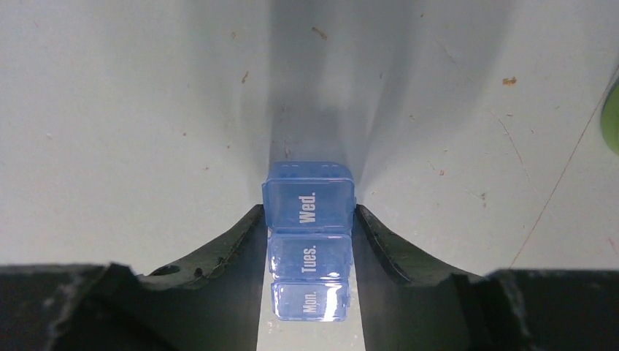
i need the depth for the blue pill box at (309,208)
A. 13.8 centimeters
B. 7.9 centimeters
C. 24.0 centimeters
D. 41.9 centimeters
A.
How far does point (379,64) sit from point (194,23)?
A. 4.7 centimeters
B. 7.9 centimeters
B.
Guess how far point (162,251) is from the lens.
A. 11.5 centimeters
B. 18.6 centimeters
B.
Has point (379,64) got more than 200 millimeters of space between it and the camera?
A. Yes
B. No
B.
